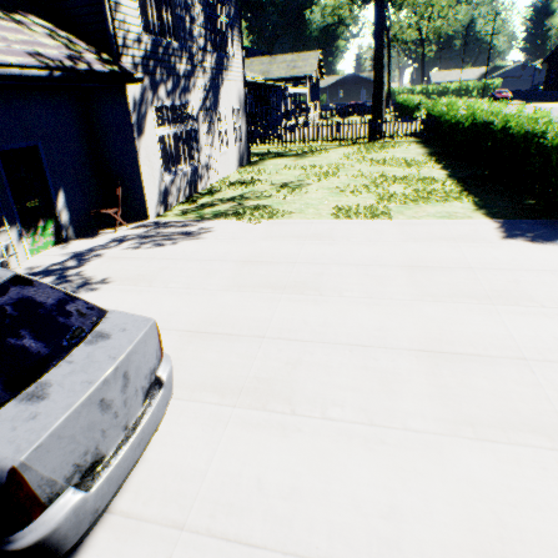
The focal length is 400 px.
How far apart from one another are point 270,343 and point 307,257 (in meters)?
2.90

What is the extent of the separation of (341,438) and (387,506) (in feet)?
2.18

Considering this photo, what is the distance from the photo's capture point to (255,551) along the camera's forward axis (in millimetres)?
2565

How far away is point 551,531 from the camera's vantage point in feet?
8.89

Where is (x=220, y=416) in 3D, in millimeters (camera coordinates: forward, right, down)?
(3698, -561, 1296)

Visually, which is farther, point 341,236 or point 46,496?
point 341,236

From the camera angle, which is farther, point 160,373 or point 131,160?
point 131,160

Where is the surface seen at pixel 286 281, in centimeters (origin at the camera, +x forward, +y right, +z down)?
(646, 10, 5)

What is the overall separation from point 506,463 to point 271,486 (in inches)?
71.2

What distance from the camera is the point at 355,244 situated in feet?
26.1

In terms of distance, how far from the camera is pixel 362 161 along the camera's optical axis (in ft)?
57.8

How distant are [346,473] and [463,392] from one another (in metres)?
1.55

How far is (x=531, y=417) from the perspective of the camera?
364 centimetres

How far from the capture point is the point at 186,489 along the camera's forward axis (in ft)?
9.78

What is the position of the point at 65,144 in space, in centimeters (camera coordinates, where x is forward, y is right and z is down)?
(892, -495, -311)

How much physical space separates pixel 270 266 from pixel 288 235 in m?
1.78

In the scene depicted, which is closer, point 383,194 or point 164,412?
point 164,412

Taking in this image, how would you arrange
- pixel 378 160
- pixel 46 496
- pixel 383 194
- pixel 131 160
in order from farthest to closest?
pixel 378 160, pixel 383 194, pixel 131 160, pixel 46 496

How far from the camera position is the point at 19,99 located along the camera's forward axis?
7627 mm

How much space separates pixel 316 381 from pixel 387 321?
5.05 feet

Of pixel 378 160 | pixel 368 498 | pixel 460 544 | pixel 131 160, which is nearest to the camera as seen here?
pixel 460 544

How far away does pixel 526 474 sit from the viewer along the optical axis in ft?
10.2

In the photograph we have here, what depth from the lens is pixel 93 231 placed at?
31.9 feet
